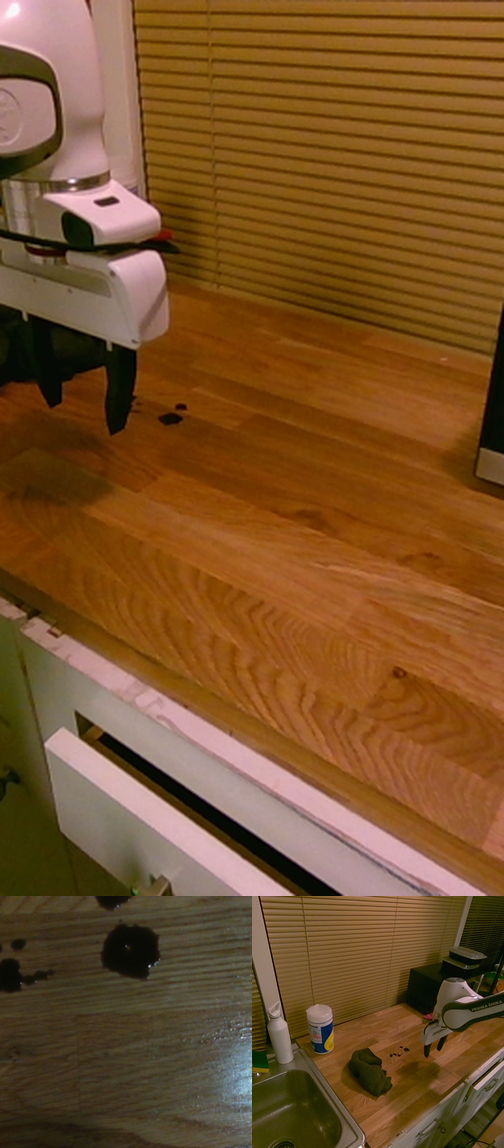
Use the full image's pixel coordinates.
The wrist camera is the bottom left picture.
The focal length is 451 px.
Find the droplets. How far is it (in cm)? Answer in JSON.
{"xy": [129, 950], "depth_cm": 22.5}
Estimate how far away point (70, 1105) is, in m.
0.222
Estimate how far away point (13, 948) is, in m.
0.226
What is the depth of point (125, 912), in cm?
22.6
